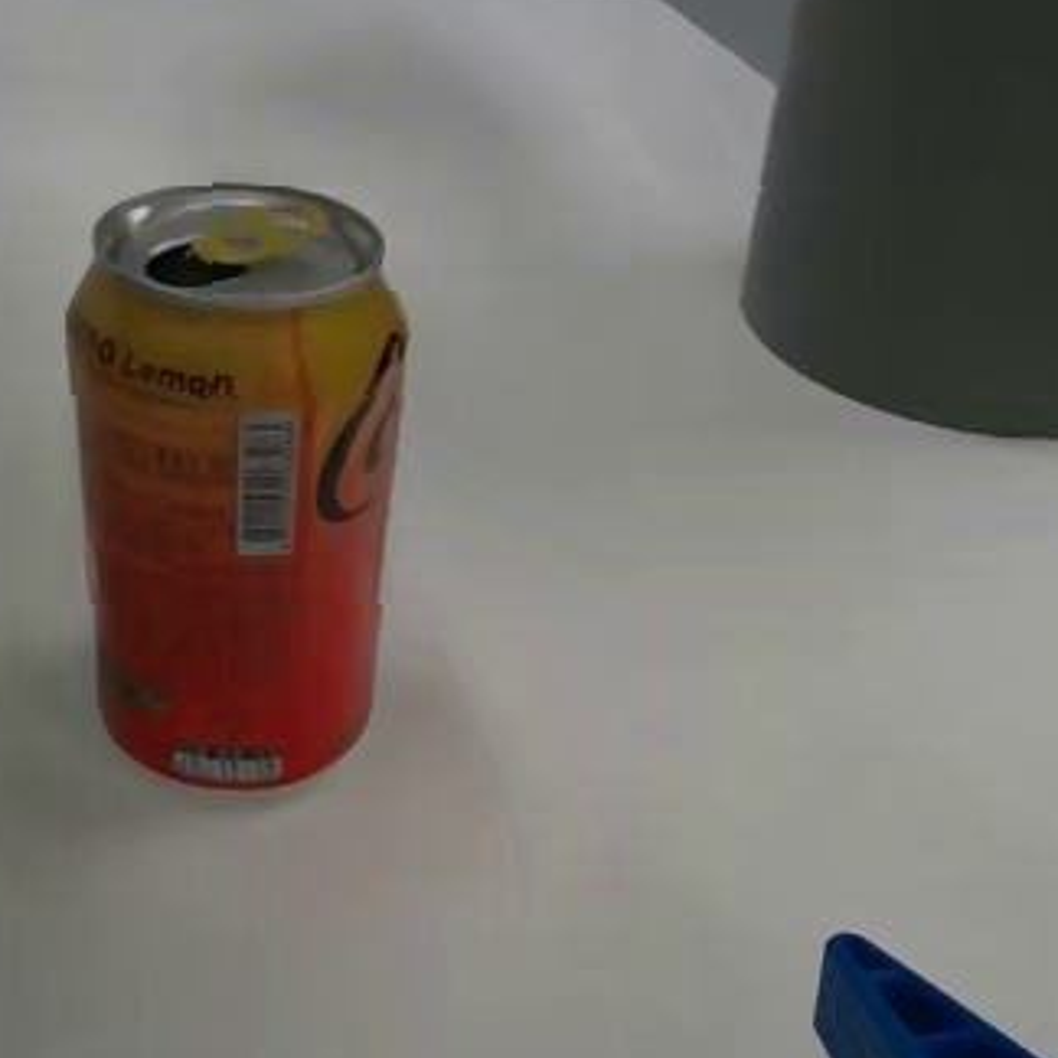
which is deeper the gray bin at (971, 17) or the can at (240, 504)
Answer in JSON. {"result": "gray bin"}
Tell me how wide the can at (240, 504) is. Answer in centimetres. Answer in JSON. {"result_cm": 6.1}
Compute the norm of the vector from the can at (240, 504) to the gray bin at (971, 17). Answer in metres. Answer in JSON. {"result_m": 0.296}
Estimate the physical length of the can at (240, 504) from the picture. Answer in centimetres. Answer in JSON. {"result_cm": 12.8}
